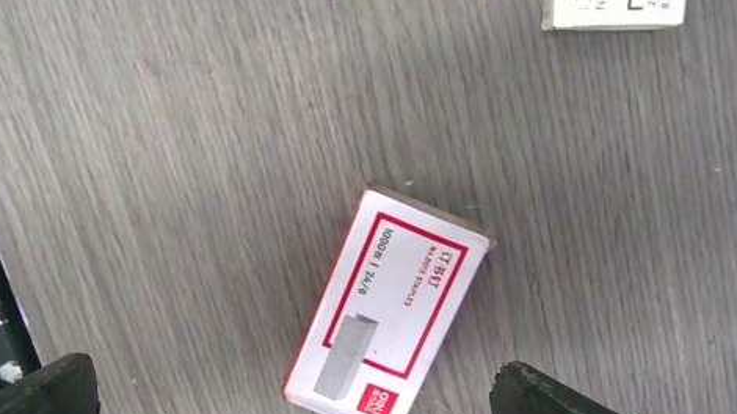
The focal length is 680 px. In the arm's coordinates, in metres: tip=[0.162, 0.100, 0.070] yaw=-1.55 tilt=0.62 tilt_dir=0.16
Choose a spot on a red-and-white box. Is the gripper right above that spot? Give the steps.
Red-and-white box: at (413, 250)
Spot straight below the gripper: (310, 312)
Error right in the image ≈ 0.028 m
Error up in the image ≈ 0.019 m
Image right, in the arm's axes = (cos(yaw), sin(yaw)) = (cos(-1.55), sin(-1.55)) = (0.021, -1.000)
Image up, in the arm's axes = (-sin(yaw), cos(yaw)) = (1.000, 0.021)
Move = error right * image right + error up * image up = 0.028 * (0.021, -1.000) + 0.019 * (1.000, 0.021) = (0.020, -0.028) m
Target = tip + move = (0.162, 0.100) + (0.020, -0.028) = (0.182, 0.072) m
Length of the move = sqrt(0.020^2 + (-0.028)^2) = 0.034 m
Lined up (within 0.02 m)? 0.034 >= 0.02, so no
